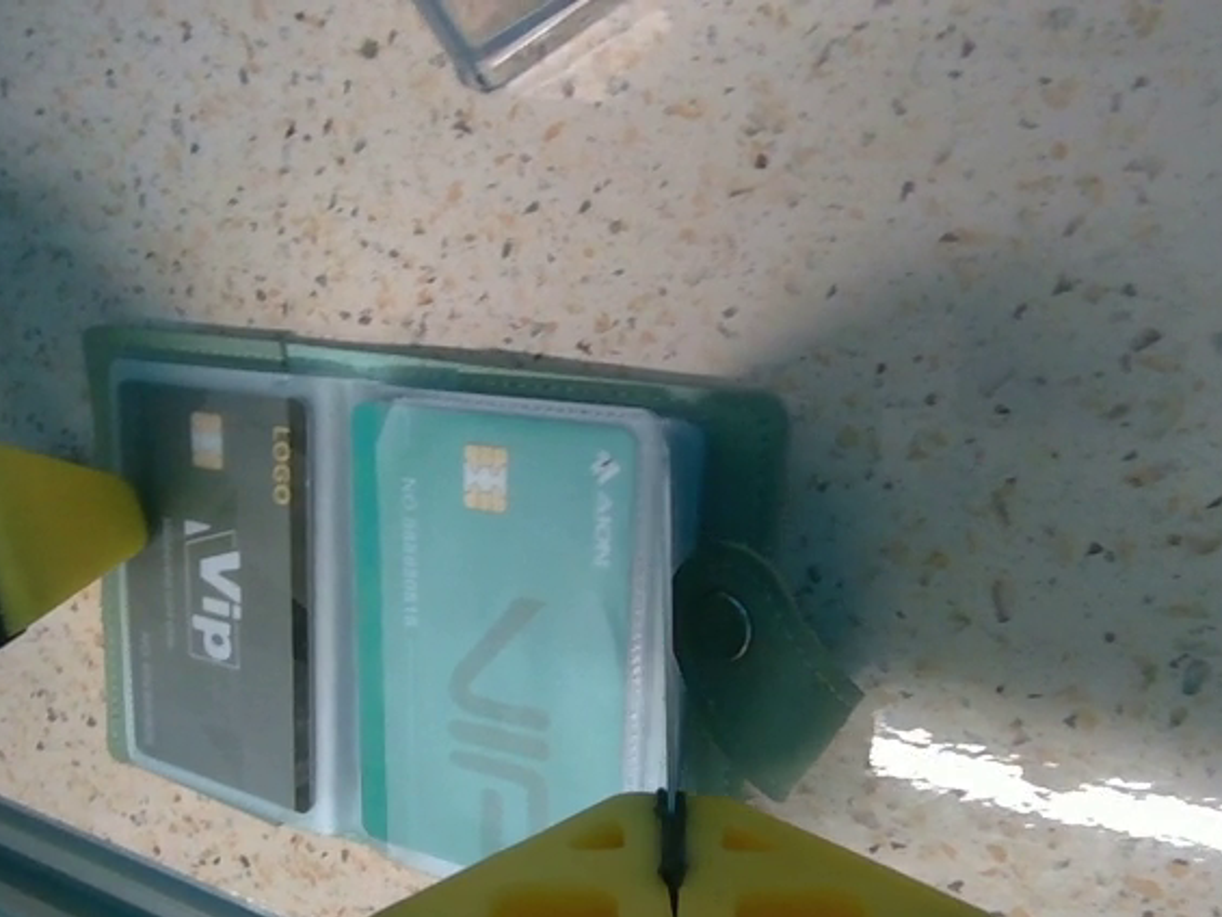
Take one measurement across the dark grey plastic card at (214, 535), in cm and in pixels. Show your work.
True size: about 8.5 cm
Edges: (212, 391), (218, 782)
Size in pixels = sqrt((218 - 212)^2 + (782 - 391)^2) = 391 px
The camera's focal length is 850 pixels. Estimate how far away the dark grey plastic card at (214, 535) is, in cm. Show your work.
Distance = focal length * true size / size in pixels = 850 * 8.5 / 391 = 18.5 cm
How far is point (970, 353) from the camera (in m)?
0.12
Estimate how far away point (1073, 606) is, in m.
0.12
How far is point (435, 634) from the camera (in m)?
0.15
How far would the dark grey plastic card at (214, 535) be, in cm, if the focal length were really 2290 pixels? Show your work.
Distance = focal length * true size / size in pixels = 2290 * 8.5 / 391 = 49.8 cm
